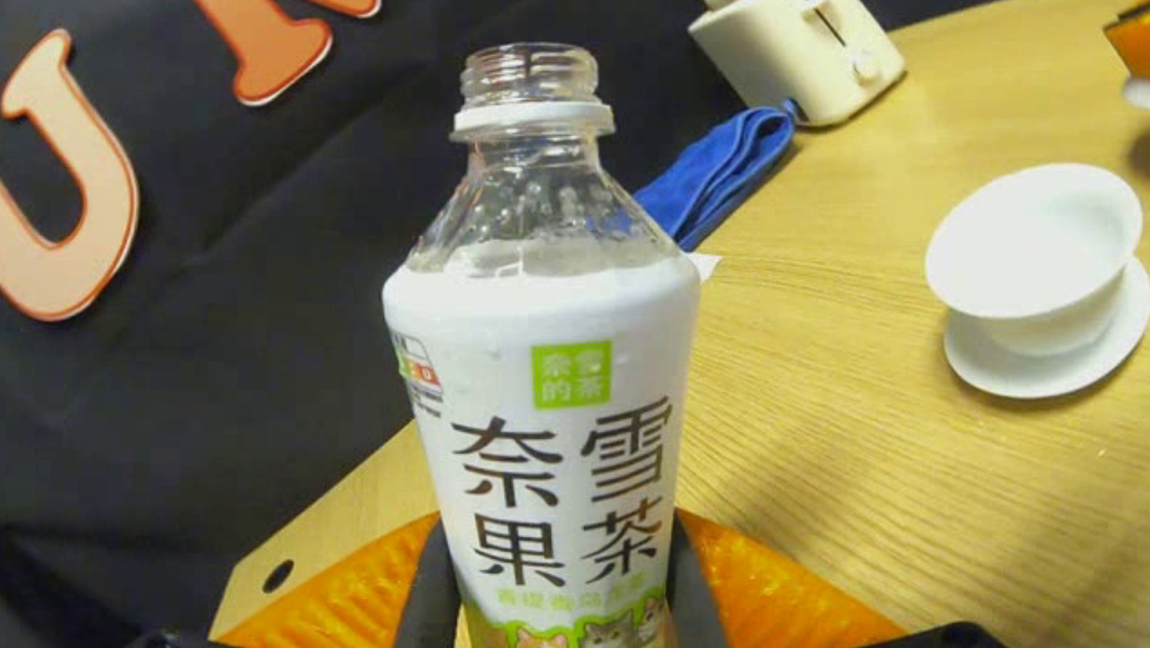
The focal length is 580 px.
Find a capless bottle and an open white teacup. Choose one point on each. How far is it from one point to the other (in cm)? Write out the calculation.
Capless bottle: pixel (550, 423), depth: about 9.3 cm
Open white teacup: pixel (1033, 255), depth: about 16.3 cm
Offset across the image: about 18.2 cm
Depth offset = 16.3 - 9.3 = 7.0 cm
Straight-line distance = sqrt(offset across the image^2 + depth offset^2) = sqrt(18.2^2 + 7.0^2) = 19.5 cm
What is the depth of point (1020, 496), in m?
0.141
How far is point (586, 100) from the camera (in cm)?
10.6
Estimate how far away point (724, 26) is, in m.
0.533
